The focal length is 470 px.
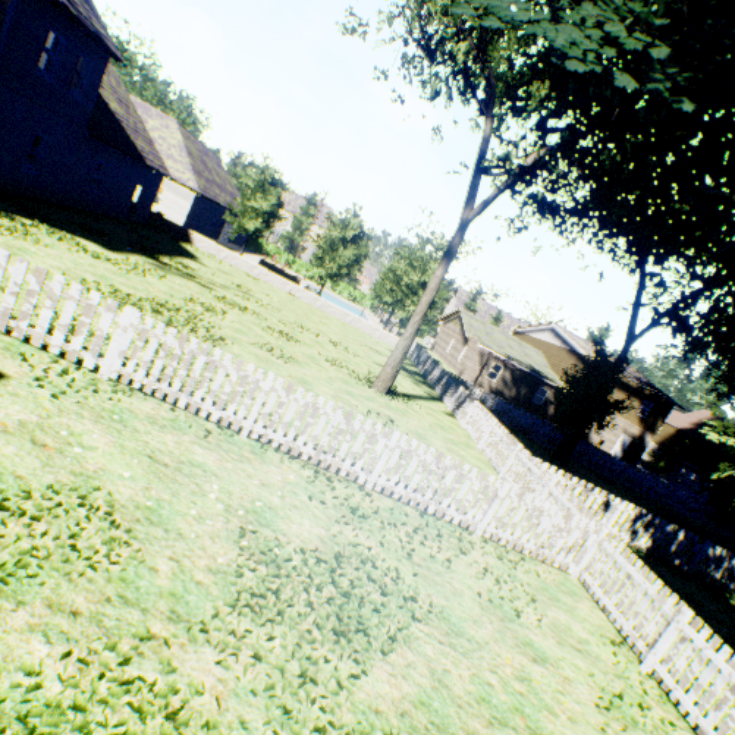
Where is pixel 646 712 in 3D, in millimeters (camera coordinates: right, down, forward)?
(3873, 4791, 5944)

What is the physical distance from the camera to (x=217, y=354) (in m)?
8.26

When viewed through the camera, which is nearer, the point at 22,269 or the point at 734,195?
the point at 22,269

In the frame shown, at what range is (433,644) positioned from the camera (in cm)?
547

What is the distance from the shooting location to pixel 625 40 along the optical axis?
1078cm

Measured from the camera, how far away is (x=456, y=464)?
29.1 ft

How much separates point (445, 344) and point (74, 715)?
48.8 metres

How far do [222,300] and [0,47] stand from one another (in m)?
10.1

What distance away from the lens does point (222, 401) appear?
843cm

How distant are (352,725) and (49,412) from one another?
17.8 ft

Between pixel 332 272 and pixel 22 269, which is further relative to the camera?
pixel 332 272

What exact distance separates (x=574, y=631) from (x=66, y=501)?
24.9 ft

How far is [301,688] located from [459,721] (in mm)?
1749

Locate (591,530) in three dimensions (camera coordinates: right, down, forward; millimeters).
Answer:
(4914, 3567, 9696)

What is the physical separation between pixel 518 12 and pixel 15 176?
63.1 feet

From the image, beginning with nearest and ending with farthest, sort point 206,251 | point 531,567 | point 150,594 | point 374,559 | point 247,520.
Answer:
point 150,594 → point 247,520 → point 374,559 → point 531,567 → point 206,251

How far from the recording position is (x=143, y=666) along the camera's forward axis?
12.2 feet

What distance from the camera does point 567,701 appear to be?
18.2ft

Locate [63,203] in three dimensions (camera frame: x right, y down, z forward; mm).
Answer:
(-14010, -7537, 23550)

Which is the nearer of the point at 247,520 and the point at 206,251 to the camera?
the point at 247,520

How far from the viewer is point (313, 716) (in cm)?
390

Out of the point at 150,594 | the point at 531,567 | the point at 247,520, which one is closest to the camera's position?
the point at 150,594

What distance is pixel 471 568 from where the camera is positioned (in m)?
7.80
